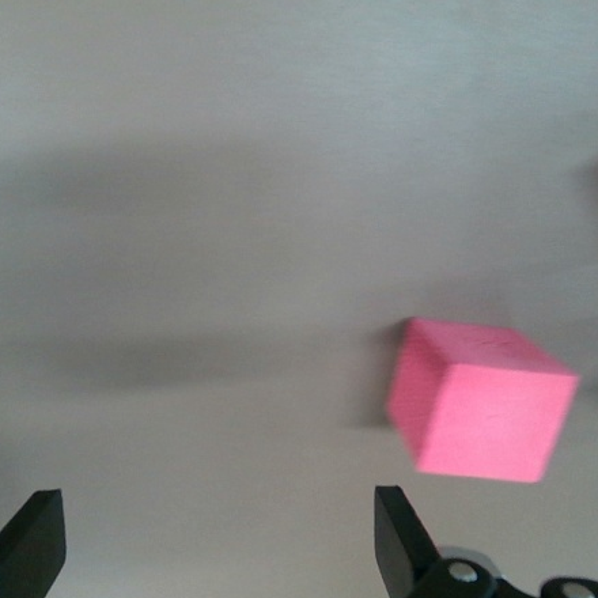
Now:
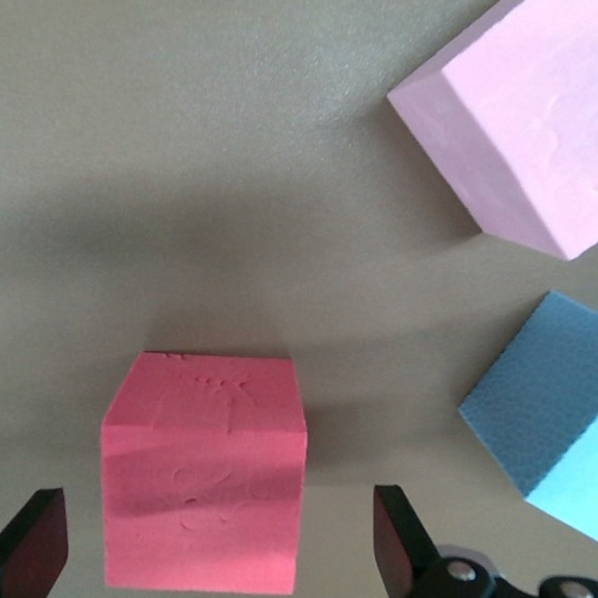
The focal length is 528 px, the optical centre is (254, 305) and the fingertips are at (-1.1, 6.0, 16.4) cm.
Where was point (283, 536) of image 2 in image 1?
[542, 442]
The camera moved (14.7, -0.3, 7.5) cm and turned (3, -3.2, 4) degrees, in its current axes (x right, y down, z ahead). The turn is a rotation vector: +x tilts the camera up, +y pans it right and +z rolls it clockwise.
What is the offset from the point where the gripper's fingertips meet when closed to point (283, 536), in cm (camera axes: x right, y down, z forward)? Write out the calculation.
In image 1: (542, 442)
Lens distortion: small
Corrected for the turn = (542, 442) rotated by (-3, 3.2, -4) degrees = (596, 454)
Disparity in x = 596 - 283 = 313 px
Pixels from centre = 596 - 254 = 342 px
Depth = (focal length * move right - pixels from centre * move ahead) / disparity = (528 * 14.7 - 342 * 7.5) / 313 = (7761.6 - 2565) / 313 = 5196.6 / 313 = 16.6 cm
Right of the camera = (x - centre x) * depth / focal length = (283 - 254) * 16.6 / 528 = 0.9 cm
Down from the camera = (y - centre y) * depth / focal length = (536 - 305) * 16.6 / 528 = 7.3 cm
Offset = (right, down, depth) - fingertips = (0.9, 7.3, 16.6) - (-1.1, 6.0, 16.4) = (2.0, 1.3, 0.2) cm
Between the fingers? maybe
